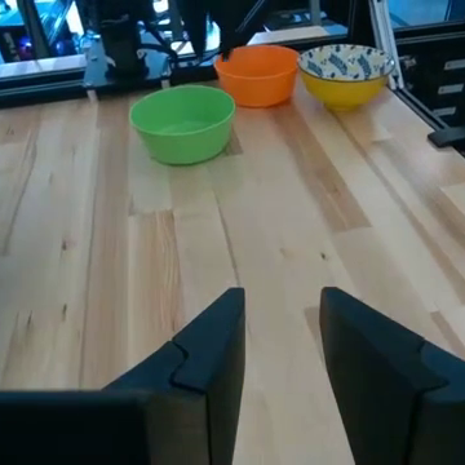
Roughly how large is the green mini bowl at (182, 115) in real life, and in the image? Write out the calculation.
Real span ~ 11.6 cm
Edges: (132, 125), (231, 125)
Span in the image = 231 - 132 = 99 px
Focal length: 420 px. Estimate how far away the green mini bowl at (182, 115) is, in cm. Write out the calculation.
Depth = focal length * real span / span in the image = 420 * 11.6 / 99 = 49.2 cm
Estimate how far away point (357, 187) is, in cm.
42.6
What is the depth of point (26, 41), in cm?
220.4
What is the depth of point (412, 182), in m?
0.426
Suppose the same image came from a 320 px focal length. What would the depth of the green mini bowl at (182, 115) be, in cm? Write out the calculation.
Depth = focal length * real span / span in the image = 320 * 11.6 / 99 = 37.5 cm
